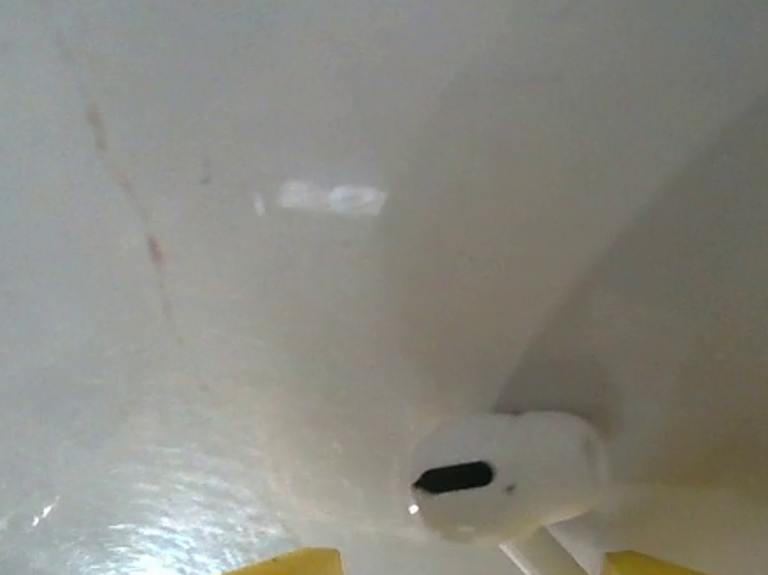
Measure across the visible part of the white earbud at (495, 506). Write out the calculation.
Real size ≈ 1.9 cm
Opposite edges: (412, 498), (574, 515)
Size in pixels = sqrt((574 - 412)^2 + (515 - 498)^2) = 163 px
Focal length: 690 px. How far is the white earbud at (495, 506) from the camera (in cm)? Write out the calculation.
Distance from the camera = focal length * real size / size in pixels = 690 * 1.9 / 163 = 8.0 cm
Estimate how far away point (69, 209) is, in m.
0.09
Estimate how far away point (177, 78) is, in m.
0.07
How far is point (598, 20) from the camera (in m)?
0.06
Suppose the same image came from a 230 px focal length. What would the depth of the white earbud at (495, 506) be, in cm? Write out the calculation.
Distance from the camera = focal length * real size / size in pixels = 230 * 1.9 / 163 = 2.7 cm
